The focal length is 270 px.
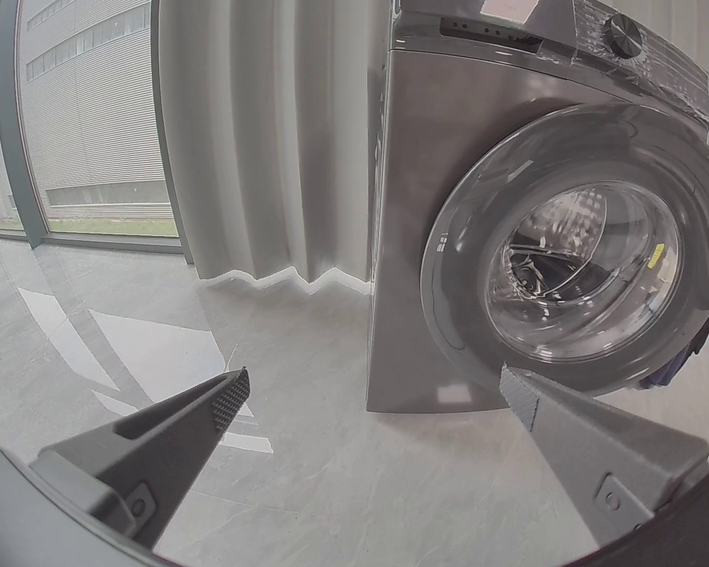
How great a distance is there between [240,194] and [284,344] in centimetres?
51.3

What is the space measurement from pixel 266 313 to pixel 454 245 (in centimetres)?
77.7

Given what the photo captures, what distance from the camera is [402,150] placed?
289 millimetres

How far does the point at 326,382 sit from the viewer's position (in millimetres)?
737

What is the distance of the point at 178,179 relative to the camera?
2.649 feet

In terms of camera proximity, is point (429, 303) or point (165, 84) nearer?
point (429, 303)

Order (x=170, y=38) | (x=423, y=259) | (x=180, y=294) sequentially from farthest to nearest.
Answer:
1. (x=180, y=294)
2. (x=170, y=38)
3. (x=423, y=259)

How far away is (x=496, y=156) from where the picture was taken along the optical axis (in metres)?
0.25

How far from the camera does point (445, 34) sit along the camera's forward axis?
207 mm

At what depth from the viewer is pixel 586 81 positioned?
201 mm

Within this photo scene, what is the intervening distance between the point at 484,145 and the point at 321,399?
0.67 metres

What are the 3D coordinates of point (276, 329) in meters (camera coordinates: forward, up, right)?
(0.889, -0.154, -0.254)

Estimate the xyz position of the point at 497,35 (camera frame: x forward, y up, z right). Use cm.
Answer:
(19.3, 26.2, 15.4)

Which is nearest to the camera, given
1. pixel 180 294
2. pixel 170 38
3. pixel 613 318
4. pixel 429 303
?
pixel 429 303

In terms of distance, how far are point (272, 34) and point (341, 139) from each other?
1.306ft

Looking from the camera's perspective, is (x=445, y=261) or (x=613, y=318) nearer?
(x=445, y=261)

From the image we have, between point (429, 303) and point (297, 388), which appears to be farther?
point (297, 388)

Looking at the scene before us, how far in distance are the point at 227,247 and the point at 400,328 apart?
84.2cm

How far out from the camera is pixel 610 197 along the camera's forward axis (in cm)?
32.4

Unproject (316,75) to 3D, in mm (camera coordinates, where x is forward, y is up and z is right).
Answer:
(643, 595, -119)

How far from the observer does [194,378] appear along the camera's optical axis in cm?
71.7

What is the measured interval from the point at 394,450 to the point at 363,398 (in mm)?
158

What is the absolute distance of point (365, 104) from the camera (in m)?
0.66
